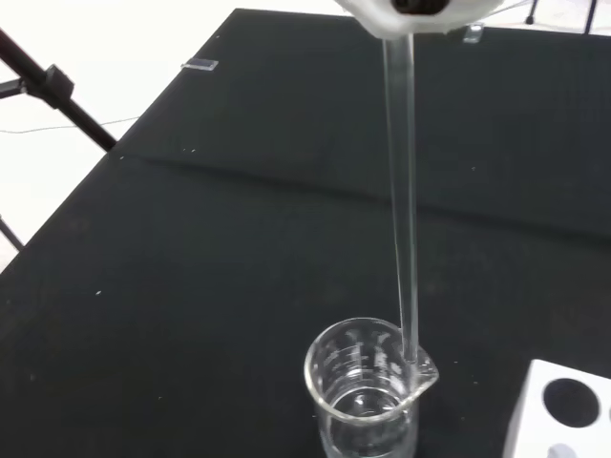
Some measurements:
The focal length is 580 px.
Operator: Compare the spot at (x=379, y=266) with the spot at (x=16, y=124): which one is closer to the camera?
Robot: the spot at (x=379, y=266)
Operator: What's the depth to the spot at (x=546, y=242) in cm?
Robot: 51.5 cm
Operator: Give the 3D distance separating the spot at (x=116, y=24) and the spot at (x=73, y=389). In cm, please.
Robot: 192.7 cm
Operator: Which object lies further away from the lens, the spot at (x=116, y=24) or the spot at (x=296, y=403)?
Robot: the spot at (x=116, y=24)
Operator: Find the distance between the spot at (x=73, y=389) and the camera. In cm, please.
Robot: 46.6 cm
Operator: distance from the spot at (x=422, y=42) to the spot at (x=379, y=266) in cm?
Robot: 37.6 cm
